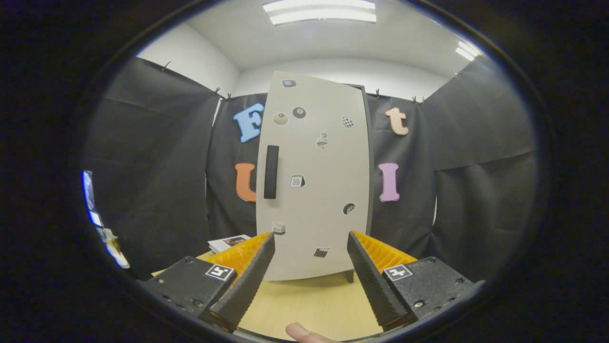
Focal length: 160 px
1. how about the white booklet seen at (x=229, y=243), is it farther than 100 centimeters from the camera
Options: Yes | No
No
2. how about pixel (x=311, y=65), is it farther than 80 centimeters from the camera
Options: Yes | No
Yes
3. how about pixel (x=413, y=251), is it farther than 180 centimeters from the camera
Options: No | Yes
No
